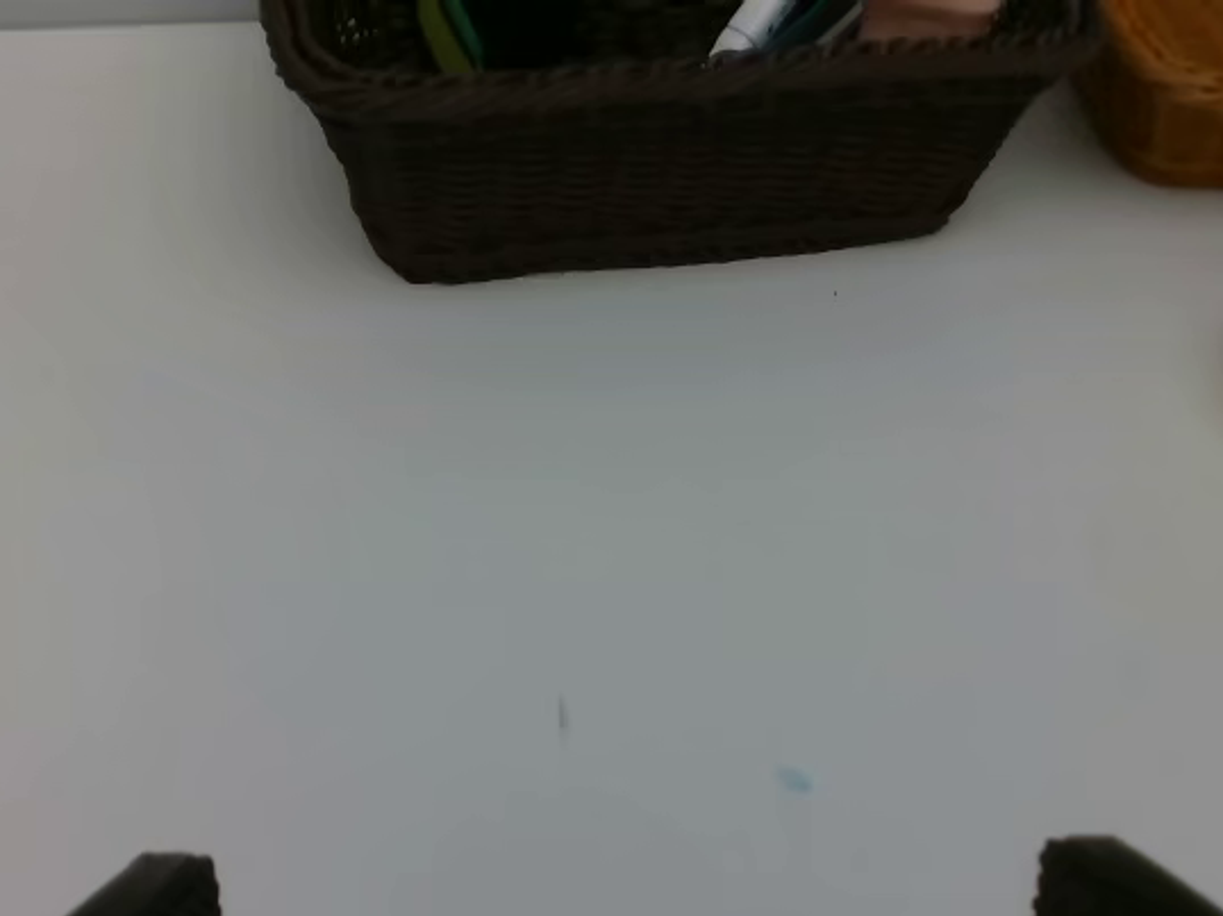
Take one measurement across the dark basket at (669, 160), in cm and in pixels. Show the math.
True span: about 25.3 cm
Edge pixels: (328, 142), (1003, 142)
Span in pixels = 1003 - 328 = 675 px
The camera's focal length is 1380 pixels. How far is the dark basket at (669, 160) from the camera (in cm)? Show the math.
Distance from the camera = focal length * true span / span in pixels = 1380 * 25.3 / 675 = 51.7 cm
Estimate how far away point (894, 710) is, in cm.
43.6
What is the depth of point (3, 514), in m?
0.461
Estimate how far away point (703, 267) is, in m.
0.566
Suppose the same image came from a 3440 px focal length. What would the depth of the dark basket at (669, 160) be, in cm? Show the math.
Distance from the camera = focal length * true span / span in pixels = 3440 * 25.3 / 675 = 128.9 cm
